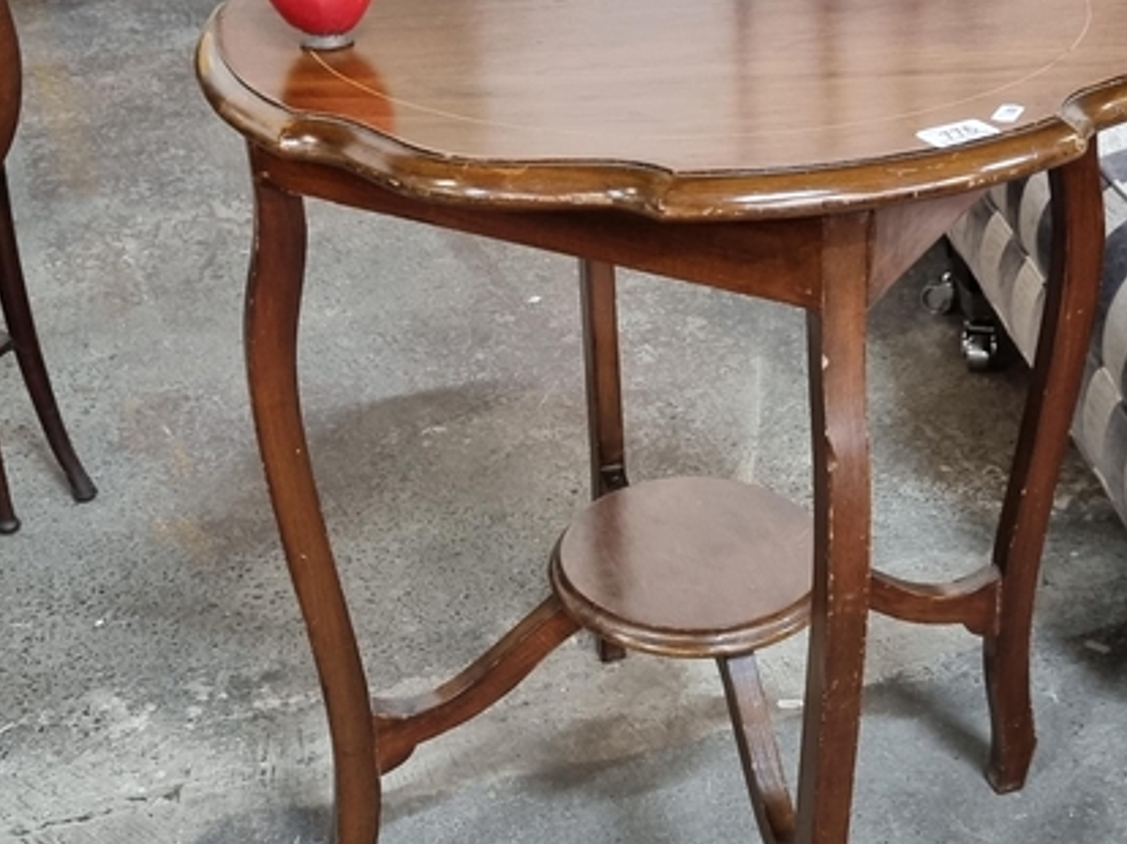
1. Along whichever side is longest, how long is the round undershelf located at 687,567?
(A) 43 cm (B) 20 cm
B
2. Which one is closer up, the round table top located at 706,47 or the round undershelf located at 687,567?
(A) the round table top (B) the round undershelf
A
